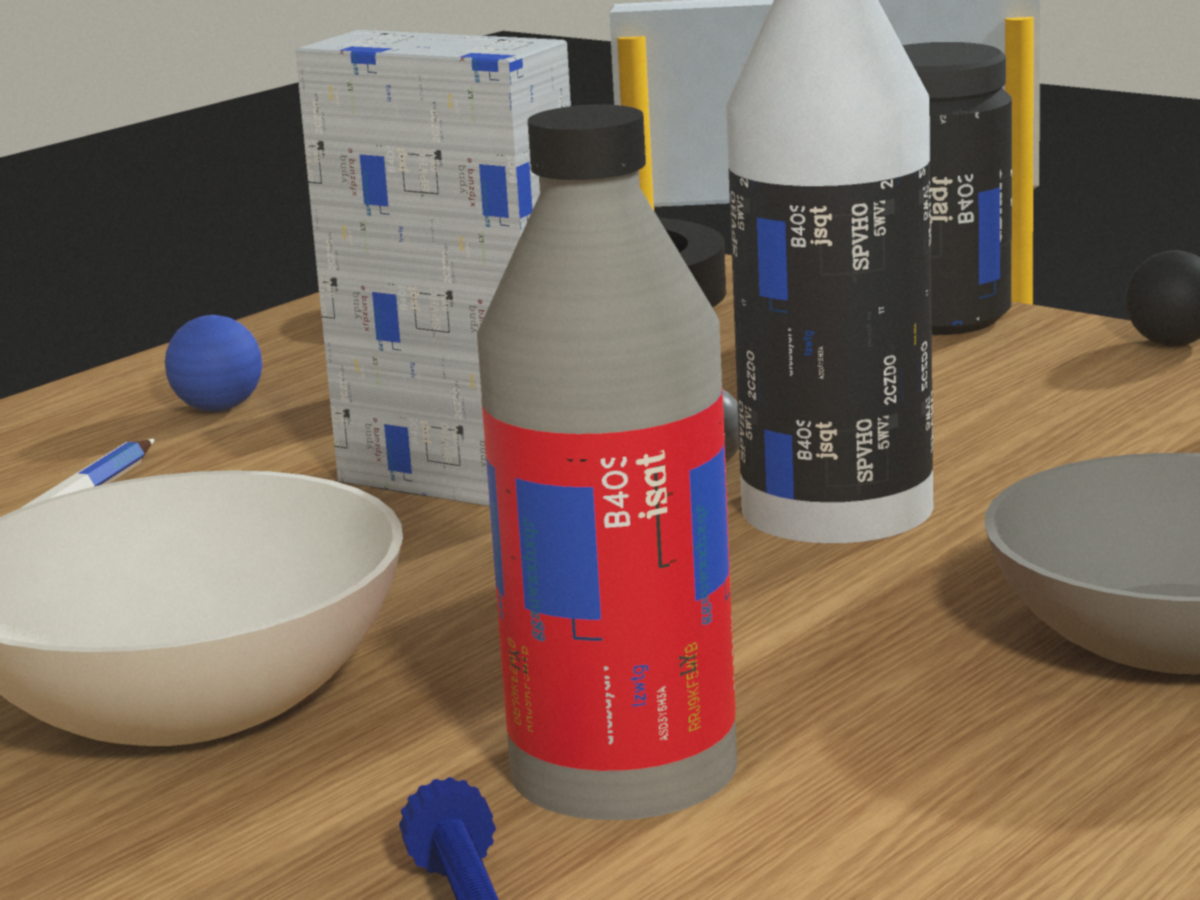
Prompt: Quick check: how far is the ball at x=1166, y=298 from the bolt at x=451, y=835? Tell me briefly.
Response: Straight-line distance, the ball at x=1166, y=298 to the bolt at x=451, y=835: 48.9 centimetres.

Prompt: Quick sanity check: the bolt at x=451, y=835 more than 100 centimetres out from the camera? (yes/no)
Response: No

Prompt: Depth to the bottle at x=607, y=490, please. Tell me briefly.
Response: The range from the camera to the bottle at x=607, y=490 is 62.7 centimetres.

